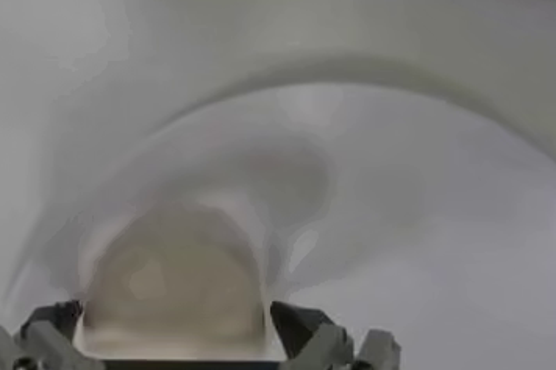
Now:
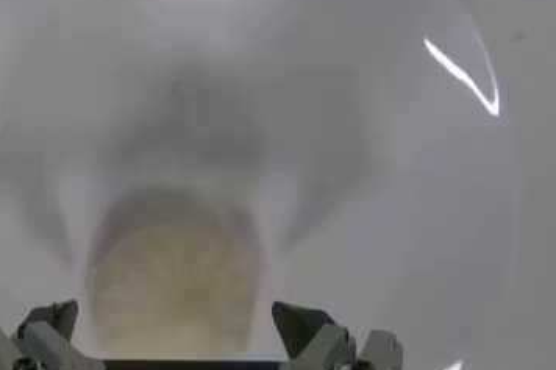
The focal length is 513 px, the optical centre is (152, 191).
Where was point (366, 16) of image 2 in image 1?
[544, 287]
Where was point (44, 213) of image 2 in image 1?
out of view
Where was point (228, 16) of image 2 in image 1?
[392, 256]
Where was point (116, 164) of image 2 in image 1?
out of view
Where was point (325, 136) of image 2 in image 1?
out of view
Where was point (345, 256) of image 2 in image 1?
out of view
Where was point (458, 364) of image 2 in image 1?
out of view
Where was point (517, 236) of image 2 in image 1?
out of view
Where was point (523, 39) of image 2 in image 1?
out of view
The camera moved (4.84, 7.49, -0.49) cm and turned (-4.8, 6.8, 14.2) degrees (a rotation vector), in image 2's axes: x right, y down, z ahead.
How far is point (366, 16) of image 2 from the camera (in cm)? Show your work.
In image 1: (544, 287)
Lens distortion: small
Without the rotation = (544, 287) rotated by (4.8, -6.8, -14.2) degrees = (459, 154)
Shift in y = 154 - 16 = 138 px
Pixels from centre = 154 - 191 = -37 px
Depth = (focal length * move down - pixels from centre * move ahead) / shift = (513 * 7.49 - (-37) * (-0.49)) / 138 = (3842.37 - 18.13) / 138 = 3824.24 / 138 = 27.7 cm
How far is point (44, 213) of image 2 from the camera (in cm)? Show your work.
In image 1: out of view, so can't triangulate
Depth ~ 25.3 cm
